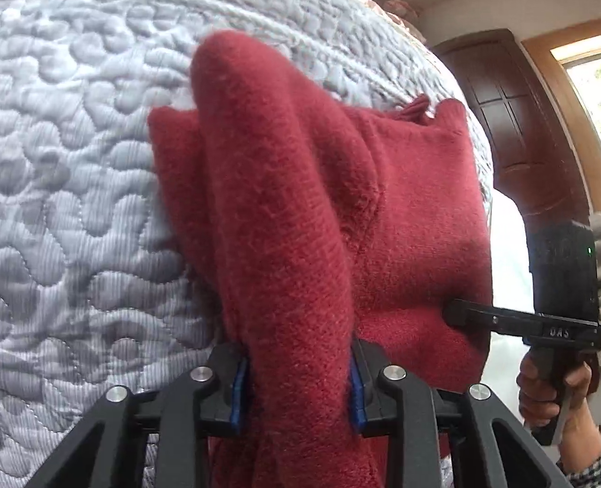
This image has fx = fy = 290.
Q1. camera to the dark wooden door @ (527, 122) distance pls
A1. Along the camera's viewing axis, the dark wooden door @ (527, 122) is 90.8 cm out.

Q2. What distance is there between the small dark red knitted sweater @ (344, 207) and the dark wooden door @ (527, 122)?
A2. The direct distance between the small dark red knitted sweater @ (344, 207) and the dark wooden door @ (527, 122) works out to 137.3 cm.

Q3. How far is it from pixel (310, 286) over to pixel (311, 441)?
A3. Measured in 3D, the distance from pixel (310, 286) to pixel (311, 441) is 5.1 cm.

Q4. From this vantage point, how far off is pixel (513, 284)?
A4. The estimated depth of pixel (513, 284) from the camera is 52.6 cm.

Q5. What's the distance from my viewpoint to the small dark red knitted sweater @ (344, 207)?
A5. The small dark red knitted sweater @ (344, 207) is at a depth of 13.6 cm.

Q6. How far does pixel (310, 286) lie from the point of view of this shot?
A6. The camera is separated from pixel (310, 286) by 8.3 cm.

